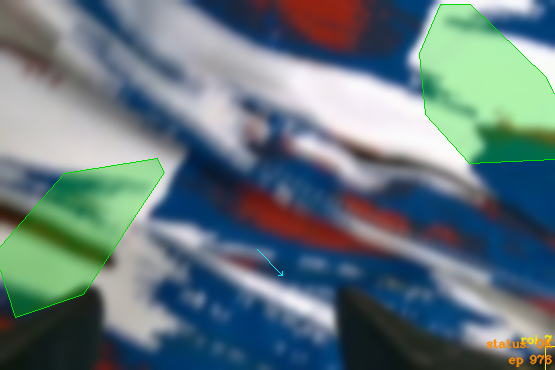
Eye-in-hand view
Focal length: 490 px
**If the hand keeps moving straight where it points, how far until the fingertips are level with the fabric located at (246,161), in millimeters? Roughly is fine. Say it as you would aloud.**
Sixty-four millimetres.

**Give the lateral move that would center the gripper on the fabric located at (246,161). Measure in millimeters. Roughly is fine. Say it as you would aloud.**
Ten millimetres to the right.

